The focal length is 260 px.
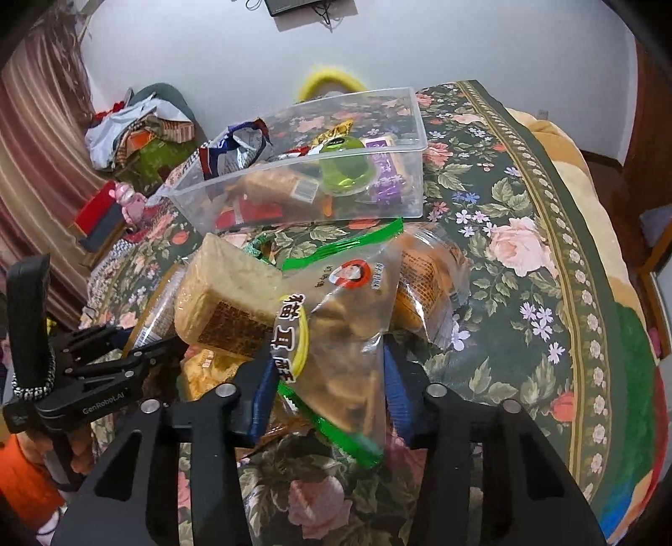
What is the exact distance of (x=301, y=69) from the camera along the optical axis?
1.050 m

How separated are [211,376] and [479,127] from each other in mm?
418

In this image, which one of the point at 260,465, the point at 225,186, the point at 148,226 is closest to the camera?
the point at 260,465

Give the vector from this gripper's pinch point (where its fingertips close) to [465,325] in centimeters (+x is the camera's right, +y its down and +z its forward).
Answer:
(8.1, -0.9, 0.9)

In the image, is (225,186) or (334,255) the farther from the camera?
(225,186)

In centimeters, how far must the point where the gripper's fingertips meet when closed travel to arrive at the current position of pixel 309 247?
10.9

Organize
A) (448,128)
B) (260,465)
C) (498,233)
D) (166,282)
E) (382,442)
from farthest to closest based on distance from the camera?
(448,128)
(166,282)
(498,233)
(260,465)
(382,442)

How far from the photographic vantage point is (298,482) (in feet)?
0.337

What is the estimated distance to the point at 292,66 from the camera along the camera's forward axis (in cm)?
104.0

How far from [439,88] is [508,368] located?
57.4cm

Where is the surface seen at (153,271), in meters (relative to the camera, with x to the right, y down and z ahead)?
(-0.240, -0.010, 0.298)

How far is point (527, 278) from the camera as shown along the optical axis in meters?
0.138

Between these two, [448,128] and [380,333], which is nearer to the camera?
[380,333]

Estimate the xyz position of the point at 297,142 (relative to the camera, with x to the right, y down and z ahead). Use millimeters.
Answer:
(-44, -191, 325)

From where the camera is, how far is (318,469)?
0.108m

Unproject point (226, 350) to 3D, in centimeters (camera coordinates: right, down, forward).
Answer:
(-5.4, 3.7, 12.6)

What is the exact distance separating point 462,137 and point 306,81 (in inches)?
49.74

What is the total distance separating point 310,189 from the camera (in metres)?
0.202

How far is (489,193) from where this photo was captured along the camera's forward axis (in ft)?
0.635

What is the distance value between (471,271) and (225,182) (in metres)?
0.211

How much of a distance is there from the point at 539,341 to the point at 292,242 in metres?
0.206

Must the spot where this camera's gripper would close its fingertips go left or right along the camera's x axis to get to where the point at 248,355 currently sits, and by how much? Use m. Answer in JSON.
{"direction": "left", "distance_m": 0.044}

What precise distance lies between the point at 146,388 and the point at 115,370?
0.058 metres

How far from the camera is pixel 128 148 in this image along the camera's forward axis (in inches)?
39.26

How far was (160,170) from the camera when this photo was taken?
1.015m

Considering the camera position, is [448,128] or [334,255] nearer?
[334,255]

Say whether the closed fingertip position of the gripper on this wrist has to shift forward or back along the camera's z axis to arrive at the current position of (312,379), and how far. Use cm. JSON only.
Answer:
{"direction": "back", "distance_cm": 2.8}
